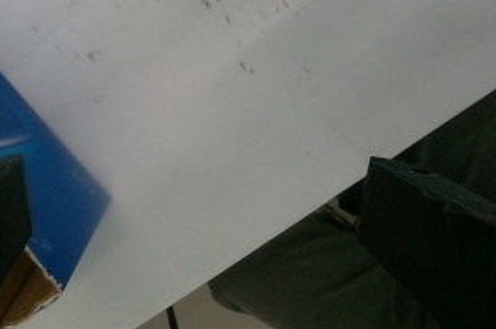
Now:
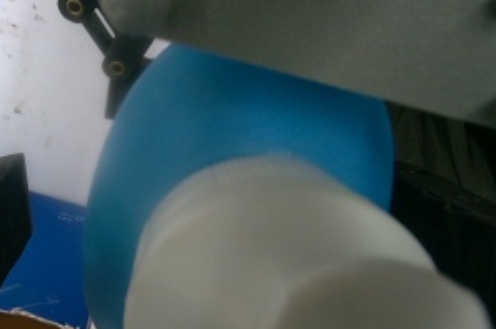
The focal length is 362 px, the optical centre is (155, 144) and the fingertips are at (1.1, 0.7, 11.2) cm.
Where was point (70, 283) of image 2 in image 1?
[64, 238]
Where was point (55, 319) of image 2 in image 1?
[45, 264]
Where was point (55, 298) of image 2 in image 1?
[50, 245]
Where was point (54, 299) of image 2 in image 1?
[47, 245]
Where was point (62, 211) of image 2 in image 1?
[74, 168]
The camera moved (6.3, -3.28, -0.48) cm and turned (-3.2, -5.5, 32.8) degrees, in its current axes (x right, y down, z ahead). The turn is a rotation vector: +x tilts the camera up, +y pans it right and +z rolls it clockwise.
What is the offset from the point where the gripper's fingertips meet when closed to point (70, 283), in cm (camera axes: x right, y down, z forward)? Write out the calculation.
Same point in image 1: (64, 238)
Lens distortion: small
With the camera's turn undone = (64, 238) rotated by (3.2, 5.5, -32.8) degrees = (157, 240)
Shift in x = 157 - 70 = 87 px
Pixels from centre = 157 - 155 = 2 px
Depth = (focal length * move right - pixels from centre * move ahead) / shift = (362 * 6.3 - 2 * (-0.48)) / 87 = (2280.6 - (-0.96)) / 87 = 2281.56 / 87 = 26.2 cm
Right of the camera = (x - centre x) * depth / focal length = (70 - 155) * 26.2 / 362 = -6.2 cm
Down from the camera = (y - centre y) * depth / focal length = (283 - 144) * 26.2 / 362 = 10.1 cm
Offset = (right, down, depth) - fingertips = (-6.2, 10.1, 26.2) - (1.1, 0.7, 11.2) = (-7.3, 9.4, 15.0) cm
Is that point where the fingertips would close? no
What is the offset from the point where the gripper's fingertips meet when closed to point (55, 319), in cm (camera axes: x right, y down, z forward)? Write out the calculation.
Same point in image 1: (45, 264)
Lens distortion: small
With the camera's turn undone = (45, 264) rotated by (3.2, 5.5, -32.8) degrees = (155, 271)
Shift in x = 155 - 55 = 100 px
Pixels from centre = 155 - 155 = 0 px
Depth = (focal length * move right - pixels from centre * move ahead) / shift = (362 * 6.3 - 0 * (-0.48)) / 100 = (2280.6 - 0) / 100 = 2280.6 / 100 = 22.8 cm
Right of the camera: about -6.3 cm
Down from the camera: about 11.2 cm
Offset = (right, down, depth) - fingertips = (-6.3, 11.2, 22.8) - (1.1, 0.7, 11.2) = (-7.4, 10.5, 11.6) cm
Is that point where the fingertips would close? no
